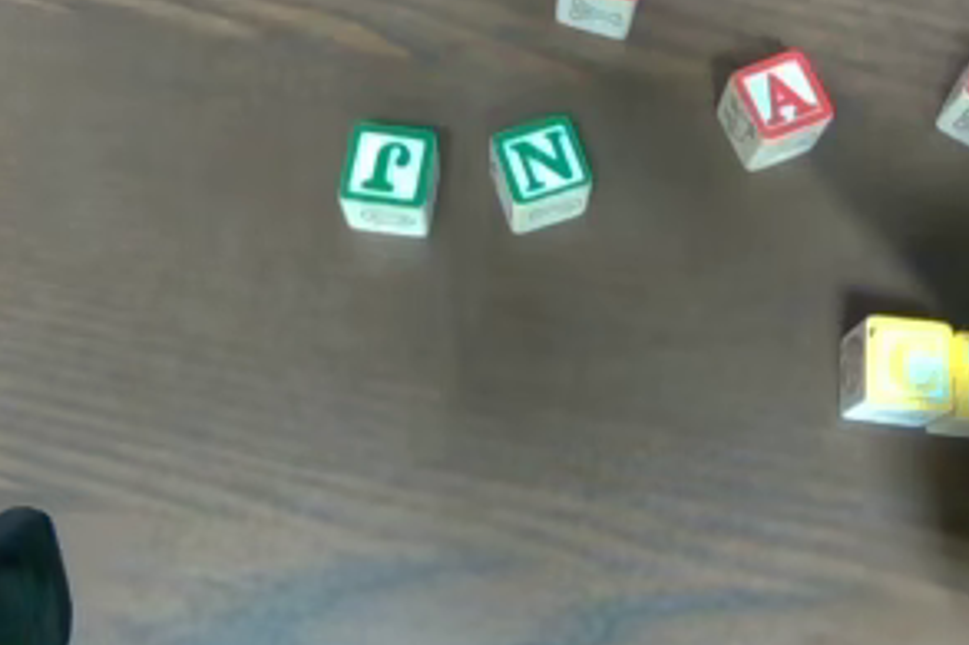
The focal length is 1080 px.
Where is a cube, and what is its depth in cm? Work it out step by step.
Pixel: (775, 104)
Edge pixels: (725, 133), (820, 86)
Apparent size = √((820 - 725)² + (133 - 86)²) = 106 px
Real size ≈ 3.8 cm
Depth = focal length · real size / apparent size = 1080 · 3.8 / 106 = 38.7 cm
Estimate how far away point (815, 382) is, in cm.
38.4
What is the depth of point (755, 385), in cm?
38.2
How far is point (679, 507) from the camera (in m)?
0.365
